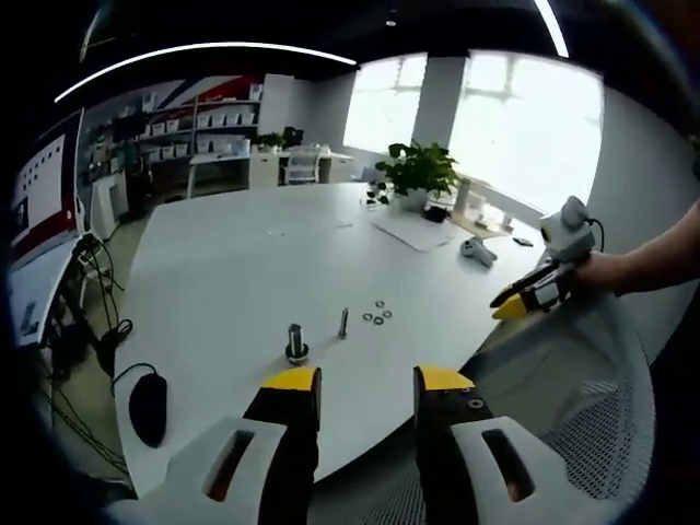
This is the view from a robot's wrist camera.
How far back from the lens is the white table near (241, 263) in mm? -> Maybe 527 mm.
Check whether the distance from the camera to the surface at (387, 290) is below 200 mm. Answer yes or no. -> No
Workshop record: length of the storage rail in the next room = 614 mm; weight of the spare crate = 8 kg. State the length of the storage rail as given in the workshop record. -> 614 mm
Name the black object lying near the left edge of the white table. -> A computer mouse
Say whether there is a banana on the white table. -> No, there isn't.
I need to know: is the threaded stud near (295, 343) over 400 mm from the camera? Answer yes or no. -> No
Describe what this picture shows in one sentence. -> A wide-angle view of an office or workshop shows yellow-tipped gripper jaws in front of a white table holding bolt-like metal parts, small rings, a computer mouse and a potted plant, while a person's arm reaches in from the right with another gripper-like device.
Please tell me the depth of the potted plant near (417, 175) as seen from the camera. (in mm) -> Its depth is about 1043 mm.
